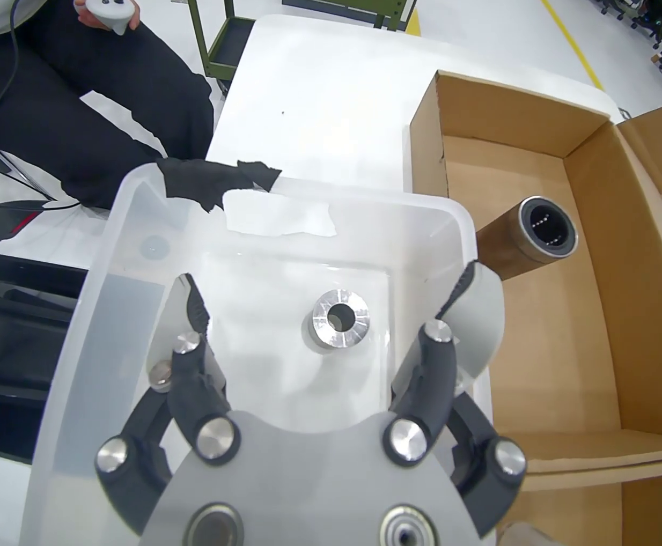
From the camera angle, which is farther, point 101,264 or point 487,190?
point 487,190

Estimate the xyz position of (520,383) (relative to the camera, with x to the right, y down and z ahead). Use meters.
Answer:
(0.160, 0.094, 0.216)

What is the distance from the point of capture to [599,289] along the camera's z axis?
0.25 meters

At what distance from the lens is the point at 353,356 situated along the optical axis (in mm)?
211

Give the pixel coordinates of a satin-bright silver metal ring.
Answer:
[341,318]

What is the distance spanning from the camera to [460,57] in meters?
0.35

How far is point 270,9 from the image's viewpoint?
1.32m

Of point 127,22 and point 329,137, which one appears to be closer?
point 329,137

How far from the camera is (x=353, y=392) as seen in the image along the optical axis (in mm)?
203

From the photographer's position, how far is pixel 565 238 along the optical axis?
0.18 m

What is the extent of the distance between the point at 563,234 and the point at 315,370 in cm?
21.7

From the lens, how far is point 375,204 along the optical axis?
147mm

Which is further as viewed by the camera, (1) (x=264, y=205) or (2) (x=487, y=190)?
(2) (x=487, y=190)

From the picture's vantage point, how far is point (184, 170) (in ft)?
0.43

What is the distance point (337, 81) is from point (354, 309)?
300mm

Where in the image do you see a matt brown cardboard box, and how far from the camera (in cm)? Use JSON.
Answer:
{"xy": [557, 354], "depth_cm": 22.7}

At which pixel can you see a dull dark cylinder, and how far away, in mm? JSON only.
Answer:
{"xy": [525, 244], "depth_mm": 180}

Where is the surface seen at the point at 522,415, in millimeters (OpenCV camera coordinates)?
(157, 117, 208)

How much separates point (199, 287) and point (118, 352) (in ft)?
0.27

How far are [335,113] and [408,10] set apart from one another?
5.472 feet
